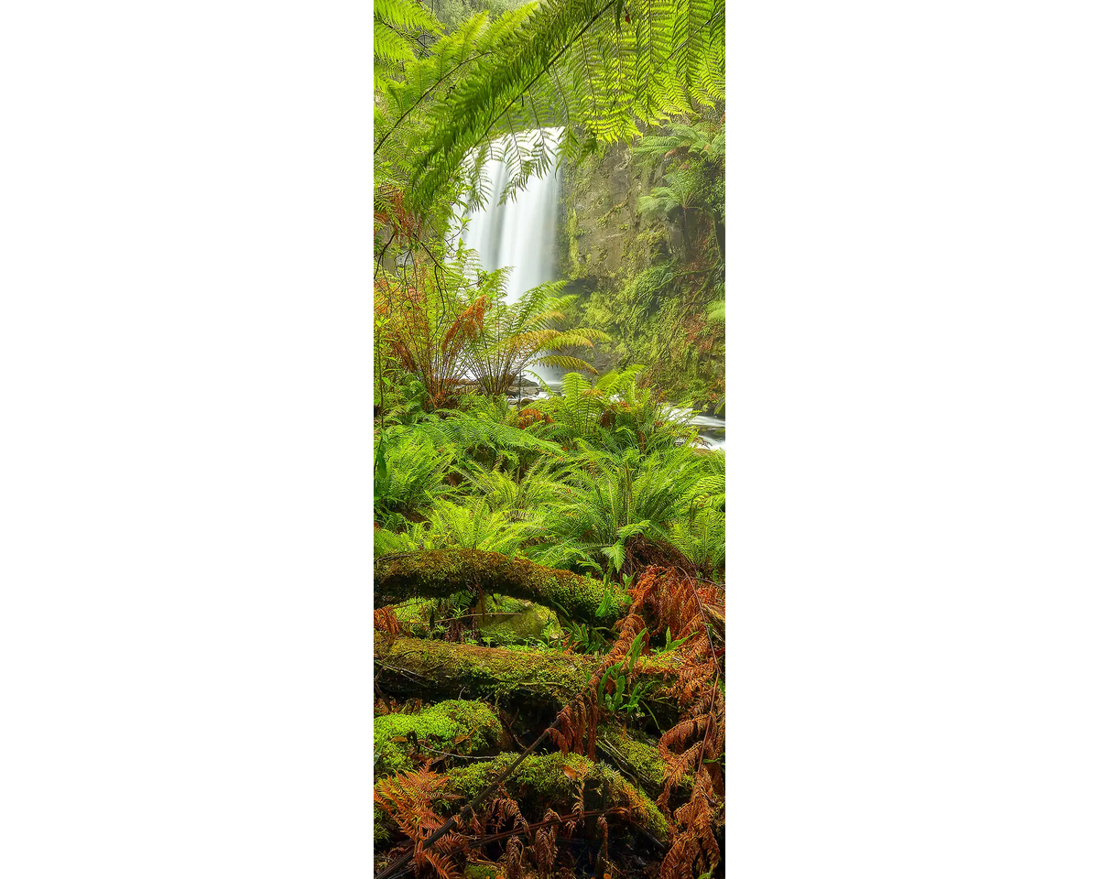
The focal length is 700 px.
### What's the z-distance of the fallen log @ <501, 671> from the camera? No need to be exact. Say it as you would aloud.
twelve feet

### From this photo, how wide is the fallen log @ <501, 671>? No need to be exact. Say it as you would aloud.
one foot

